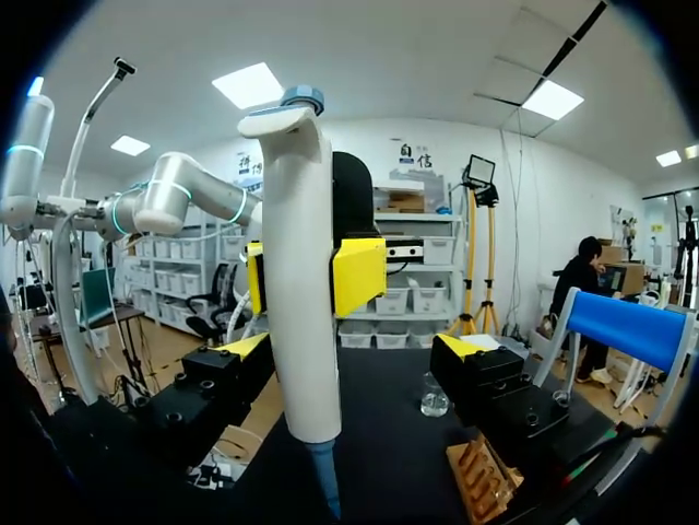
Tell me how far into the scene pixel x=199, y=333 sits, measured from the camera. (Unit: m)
1.46 m.

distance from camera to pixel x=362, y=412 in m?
0.40 m.

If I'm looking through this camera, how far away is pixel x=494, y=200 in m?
1.72 m.

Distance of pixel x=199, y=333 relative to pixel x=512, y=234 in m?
3.25 m.

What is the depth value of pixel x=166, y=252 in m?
2.20 m.

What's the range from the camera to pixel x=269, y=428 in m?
1.05 m.

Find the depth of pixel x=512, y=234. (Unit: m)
2.18 m.

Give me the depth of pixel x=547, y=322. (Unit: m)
1.63 m.

